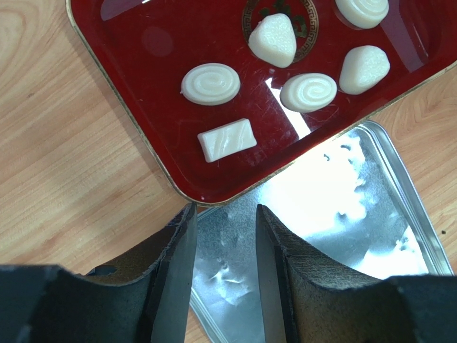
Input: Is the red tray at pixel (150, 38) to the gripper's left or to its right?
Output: Hmm, left.
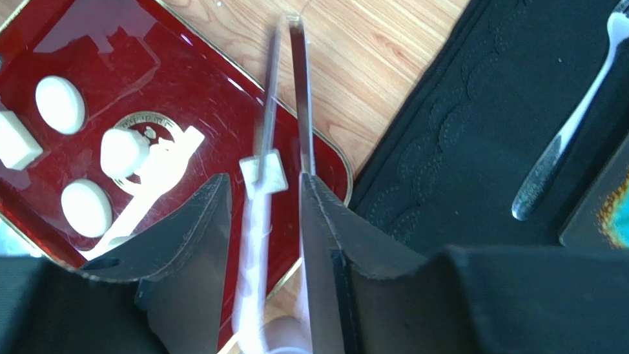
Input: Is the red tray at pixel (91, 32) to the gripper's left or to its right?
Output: Hmm, left.
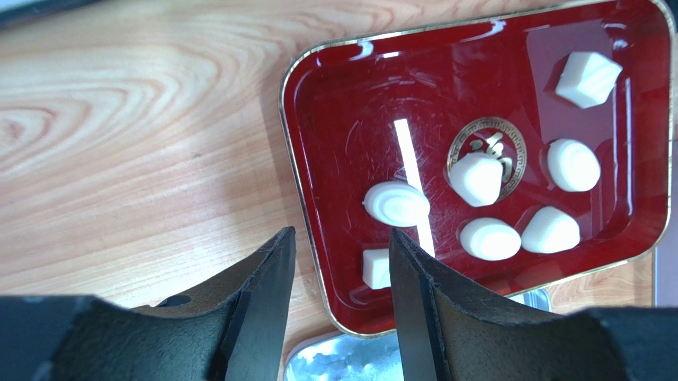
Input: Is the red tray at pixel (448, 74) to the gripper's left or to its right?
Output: Hmm, right.
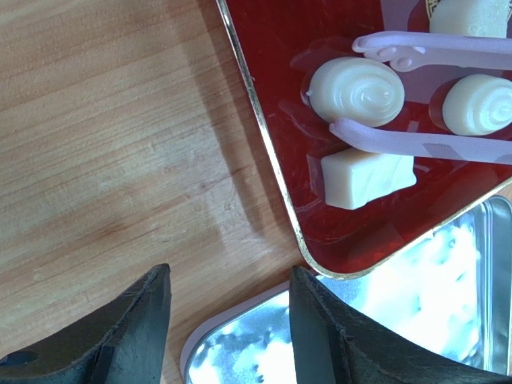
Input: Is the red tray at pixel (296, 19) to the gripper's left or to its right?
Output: Hmm, right.
